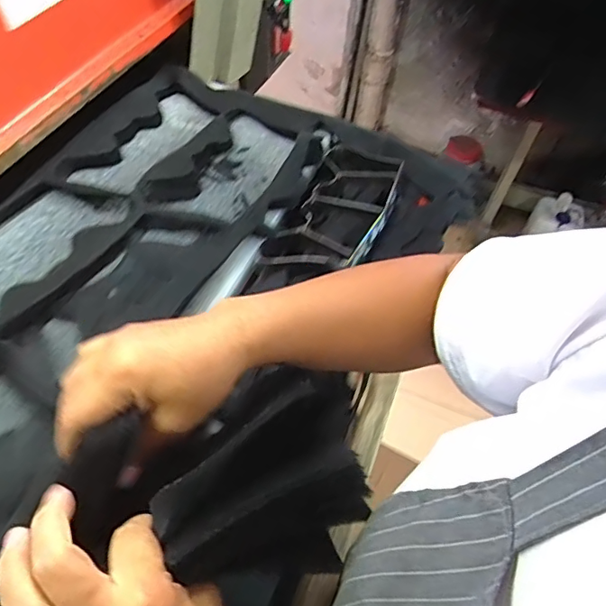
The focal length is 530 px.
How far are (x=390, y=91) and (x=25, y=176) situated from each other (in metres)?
1.818

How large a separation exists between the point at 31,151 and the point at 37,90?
3.30 inches

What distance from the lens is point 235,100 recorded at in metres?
0.864

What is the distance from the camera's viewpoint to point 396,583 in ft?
0.871

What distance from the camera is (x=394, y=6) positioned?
180.5 centimetres

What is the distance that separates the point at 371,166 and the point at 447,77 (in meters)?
1.727

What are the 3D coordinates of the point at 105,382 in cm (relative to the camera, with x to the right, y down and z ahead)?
(-11.7, 4.7, 31.6)

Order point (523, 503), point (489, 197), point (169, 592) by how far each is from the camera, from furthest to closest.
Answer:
1. point (489, 197)
2. point (169, 592)
3. point (523, 503)

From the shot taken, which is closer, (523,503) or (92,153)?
(523,503)

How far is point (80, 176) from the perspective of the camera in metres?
0.727

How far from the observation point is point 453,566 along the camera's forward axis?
0.249m

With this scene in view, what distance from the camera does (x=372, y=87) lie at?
2.143 meters

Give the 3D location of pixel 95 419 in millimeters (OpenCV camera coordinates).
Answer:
(-122, 68, 312)

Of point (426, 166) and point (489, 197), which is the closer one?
point (426, 166)

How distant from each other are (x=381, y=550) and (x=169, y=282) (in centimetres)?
42.3

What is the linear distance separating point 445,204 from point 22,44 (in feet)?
1.937

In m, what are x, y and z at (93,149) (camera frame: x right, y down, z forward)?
(-0.313, -0.229, 0.791)

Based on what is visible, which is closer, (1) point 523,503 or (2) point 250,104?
(1) point 523,503

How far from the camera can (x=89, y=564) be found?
0.876 ft

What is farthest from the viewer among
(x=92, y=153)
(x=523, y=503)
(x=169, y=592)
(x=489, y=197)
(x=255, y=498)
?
(x=489, y=197)

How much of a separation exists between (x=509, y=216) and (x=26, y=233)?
2039 mm

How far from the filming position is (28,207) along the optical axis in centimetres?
71.1

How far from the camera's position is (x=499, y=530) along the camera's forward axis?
237 millimetres
